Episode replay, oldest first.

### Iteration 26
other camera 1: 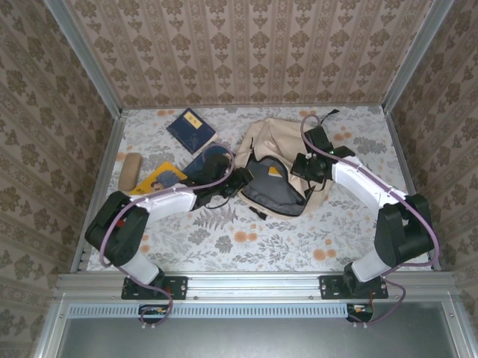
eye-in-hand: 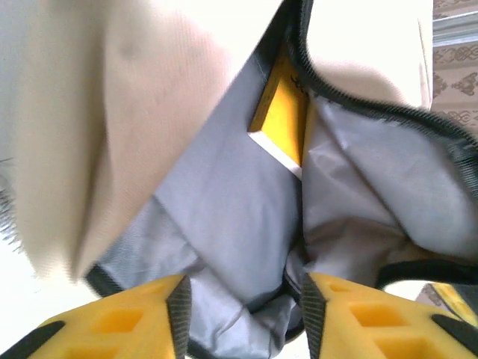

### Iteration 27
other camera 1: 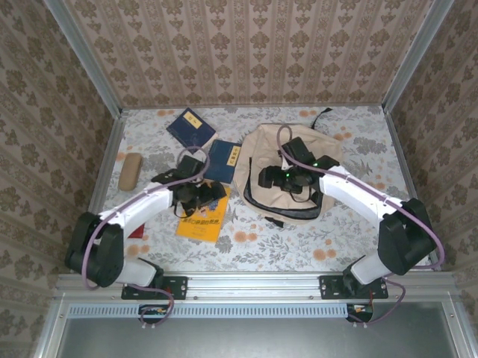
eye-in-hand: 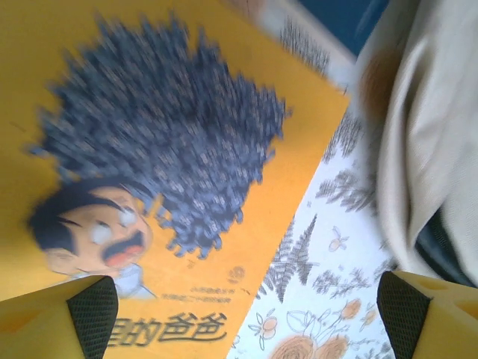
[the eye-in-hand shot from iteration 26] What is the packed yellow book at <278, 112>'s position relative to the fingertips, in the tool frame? 2.3cm to the right, 2.5cm up, 13.6cm forward
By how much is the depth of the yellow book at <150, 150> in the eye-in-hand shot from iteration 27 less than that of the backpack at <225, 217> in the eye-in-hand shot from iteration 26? 7.9cm
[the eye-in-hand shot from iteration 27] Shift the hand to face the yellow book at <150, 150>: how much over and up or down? 3.8cm to the left, 3.2cm up
